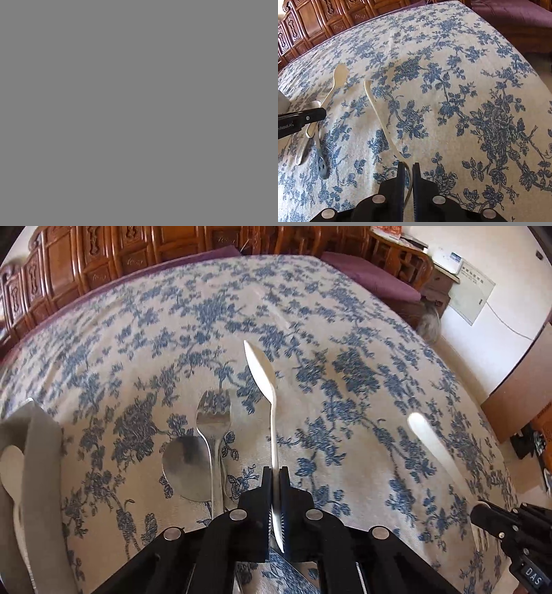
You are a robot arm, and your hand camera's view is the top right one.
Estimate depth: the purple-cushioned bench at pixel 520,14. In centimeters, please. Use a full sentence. The purple-cushioned bench at pixel 520,14 sits 55.8 cm from the camera.
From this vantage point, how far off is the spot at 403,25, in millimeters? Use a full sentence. In camera coordinates, the spot at 403,25 has a depth of 435 mm.
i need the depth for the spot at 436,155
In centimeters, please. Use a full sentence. The camera is separated from the spot at 436,155 by 15.8 cm.
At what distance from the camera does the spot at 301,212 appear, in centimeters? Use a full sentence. Along the camera's viewing axis, the spot at 301,212 is 14.5 cm out.
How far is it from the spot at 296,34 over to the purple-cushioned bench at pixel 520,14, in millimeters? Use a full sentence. The distance of the spot at 296,34 from the purple-cushioned bench at pixel 520,14 is about 1796 mm.
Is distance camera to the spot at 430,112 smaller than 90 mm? No
